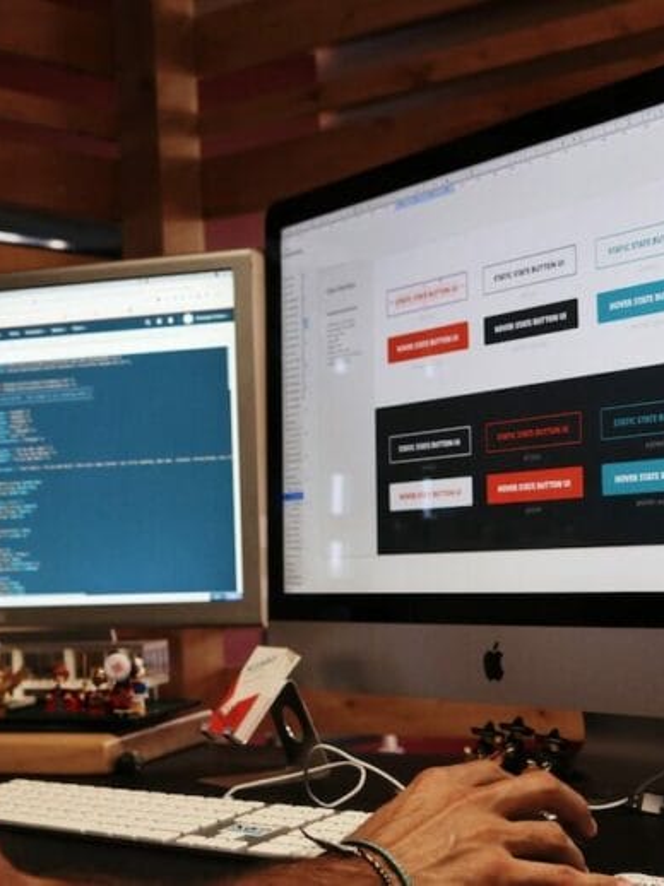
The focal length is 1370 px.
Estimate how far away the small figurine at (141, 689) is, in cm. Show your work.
Opposite edges: (140, 655), (141, 717)
True size ≈ 7.2 cm
Size in pixels = sqrt((141 - 140)^2 + (717 - 655)^2) = 62 px
Distance from the camera = focal length * true size / size in pixels = 1370 * 7.2 / 62 = 159.1 cm
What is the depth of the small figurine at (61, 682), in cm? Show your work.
Opposite edges: (67, 665), (54, 713)
True size ≈ 5.9 cm
Size in pixels = sqrt((67 - 54)^2 + (713 - 665)^2) = 50 px
Distance from the camera = focal length * true size / size in pixels = 1370 * 5.9 / 50 = 161.7 cm
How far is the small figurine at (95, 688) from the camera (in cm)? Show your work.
Opposite edges: (98, 666), (100, 715)
True size ≈ 5.7 cm
Size in pixels = sqrt((100 - 98)^2 + (715 - 666)^2) = 49 px
Distance from the camera = focal length * true size / size in pixels = 1370 * 5.7 / 49 = 159.4 cm
